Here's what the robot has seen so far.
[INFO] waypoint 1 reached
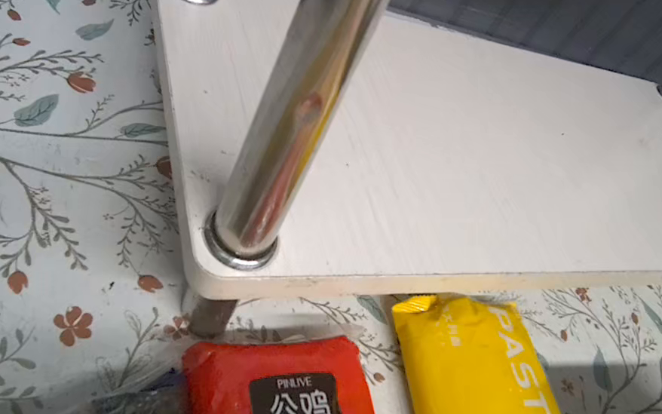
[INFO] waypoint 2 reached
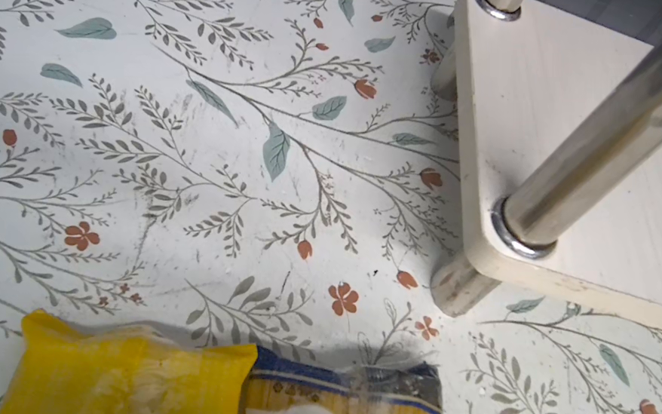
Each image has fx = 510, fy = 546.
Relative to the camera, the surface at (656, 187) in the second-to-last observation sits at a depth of 39 centimetres.
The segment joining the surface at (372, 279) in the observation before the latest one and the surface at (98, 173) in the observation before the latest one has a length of 16 centimetres.
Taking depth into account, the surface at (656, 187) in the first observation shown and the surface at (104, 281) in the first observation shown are 38 centimetres apart.
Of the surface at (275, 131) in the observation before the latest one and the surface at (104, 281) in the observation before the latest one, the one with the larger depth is the surface at (104, 281) in the observation before the latest one.
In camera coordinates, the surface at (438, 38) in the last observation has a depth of 41 centimetres.
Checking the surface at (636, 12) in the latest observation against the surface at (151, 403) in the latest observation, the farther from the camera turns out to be the surface at (636, 12) in the latest observation.
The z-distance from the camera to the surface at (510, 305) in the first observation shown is 31 centimetres.
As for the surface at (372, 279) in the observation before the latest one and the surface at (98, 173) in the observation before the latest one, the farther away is the surface at (98, 173) in the observation before the latest one.
